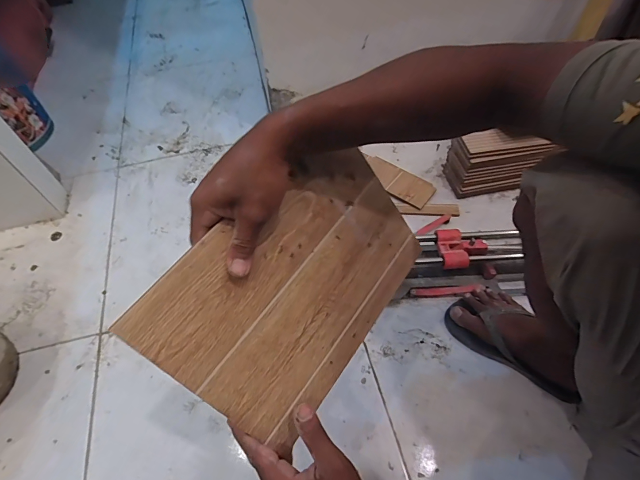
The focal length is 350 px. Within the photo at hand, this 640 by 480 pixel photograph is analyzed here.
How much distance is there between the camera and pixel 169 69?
127.0cm

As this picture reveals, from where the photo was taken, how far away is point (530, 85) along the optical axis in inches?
11.84

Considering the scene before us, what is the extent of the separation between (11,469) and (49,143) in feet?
2.873

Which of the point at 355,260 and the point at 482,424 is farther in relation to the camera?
the point at 482,424

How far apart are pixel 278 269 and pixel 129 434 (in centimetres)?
46.3

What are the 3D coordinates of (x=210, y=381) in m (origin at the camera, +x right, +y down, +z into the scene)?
(-0.104, 0.135, 0.336)

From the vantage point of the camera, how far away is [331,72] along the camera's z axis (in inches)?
39.19

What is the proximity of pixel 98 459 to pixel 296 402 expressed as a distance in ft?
1.407

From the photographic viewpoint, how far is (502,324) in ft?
2.081

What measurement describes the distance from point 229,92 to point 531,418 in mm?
1170

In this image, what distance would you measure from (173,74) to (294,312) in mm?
1196

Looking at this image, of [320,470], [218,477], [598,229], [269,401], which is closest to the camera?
[598,229]

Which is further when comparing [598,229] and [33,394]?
[33,394]

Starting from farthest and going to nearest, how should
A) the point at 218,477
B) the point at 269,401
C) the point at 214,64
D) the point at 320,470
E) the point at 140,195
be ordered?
the point at 214,64 → the point at 140,195 → the point at 218,477 → the point at 269,401 → the point at 320,470

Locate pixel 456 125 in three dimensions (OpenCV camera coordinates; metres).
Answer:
(0.133, -0.112, 0.347)

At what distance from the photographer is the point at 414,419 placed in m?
0.598

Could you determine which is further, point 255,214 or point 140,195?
point 140,195

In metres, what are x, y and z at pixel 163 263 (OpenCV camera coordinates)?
(-0.346, 0.052, 0.782)

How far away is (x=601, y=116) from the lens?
0.833 feet

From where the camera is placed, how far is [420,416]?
60.0 centimetres

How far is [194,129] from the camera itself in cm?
107.3

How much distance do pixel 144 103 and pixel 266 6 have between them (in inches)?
21.90

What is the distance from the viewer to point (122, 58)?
4.427 ft
